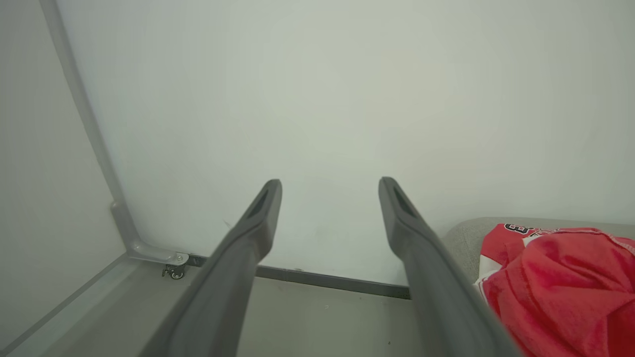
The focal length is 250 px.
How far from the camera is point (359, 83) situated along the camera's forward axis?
44.5 cm

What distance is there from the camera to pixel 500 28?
361mm

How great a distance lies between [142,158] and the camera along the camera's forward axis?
64.0 cm

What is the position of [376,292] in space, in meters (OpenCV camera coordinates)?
(0.161, 0.311, 0.656)

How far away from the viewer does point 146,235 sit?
0.766 meters

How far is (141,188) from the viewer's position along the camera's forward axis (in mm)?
689

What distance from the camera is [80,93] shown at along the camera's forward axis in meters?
0.576

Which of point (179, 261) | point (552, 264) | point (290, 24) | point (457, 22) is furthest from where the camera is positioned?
point (179, 261)

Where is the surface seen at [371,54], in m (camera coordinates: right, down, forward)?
(0.095, -0.211, 0.421)

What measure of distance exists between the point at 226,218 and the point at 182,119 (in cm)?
27.4

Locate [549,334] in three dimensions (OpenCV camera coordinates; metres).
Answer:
(0.191, 0.129, 0.189)

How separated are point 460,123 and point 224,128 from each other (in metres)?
0.477

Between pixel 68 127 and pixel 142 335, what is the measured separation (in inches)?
20.95

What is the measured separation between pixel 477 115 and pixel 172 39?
0.598 metres

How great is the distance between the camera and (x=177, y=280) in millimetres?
729

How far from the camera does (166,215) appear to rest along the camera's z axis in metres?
0.715

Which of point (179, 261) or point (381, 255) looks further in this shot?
point (179, 261)

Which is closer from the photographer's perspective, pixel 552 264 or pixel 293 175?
pixel 552 264

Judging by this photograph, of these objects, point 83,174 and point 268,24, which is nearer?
point 268,24

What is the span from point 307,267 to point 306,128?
1.288 feet

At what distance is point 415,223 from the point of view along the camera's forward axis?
0.275 feet

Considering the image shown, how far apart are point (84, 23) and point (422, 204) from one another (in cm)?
82.6

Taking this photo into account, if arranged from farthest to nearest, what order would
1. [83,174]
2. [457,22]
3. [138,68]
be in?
[83,174] → [138,68] → [457,22]
